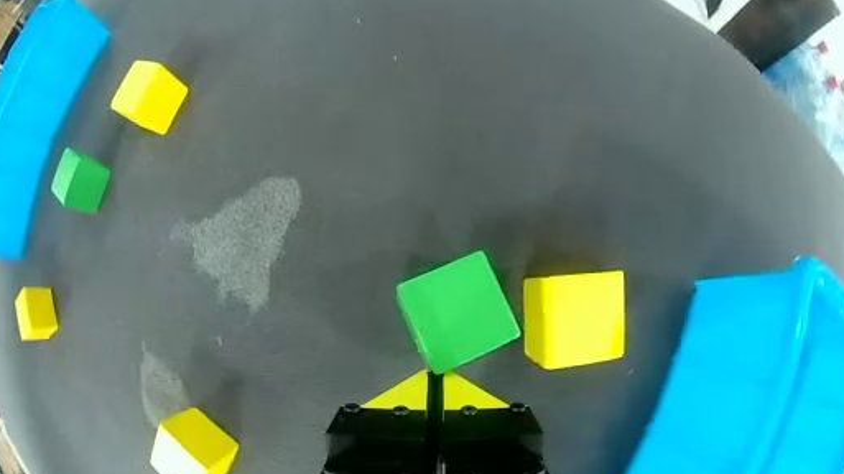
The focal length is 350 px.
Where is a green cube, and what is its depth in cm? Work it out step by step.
Pixel: (458, 313)
Edge pixels: (411, 333), (500, 291)
Size in pixels = √((500 − 411)² + (333 − 291)²) = 98 px
Real size ≈ 2.9 cm
Distance = focal length × real size ÷ size in pixels = 350 × 2.9 ÷ 98 = 10.4 cm
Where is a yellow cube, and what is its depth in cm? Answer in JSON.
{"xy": [575, 310], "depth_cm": 10.3}
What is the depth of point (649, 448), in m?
0.118
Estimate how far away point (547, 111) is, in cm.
14.0
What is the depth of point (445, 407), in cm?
8.6
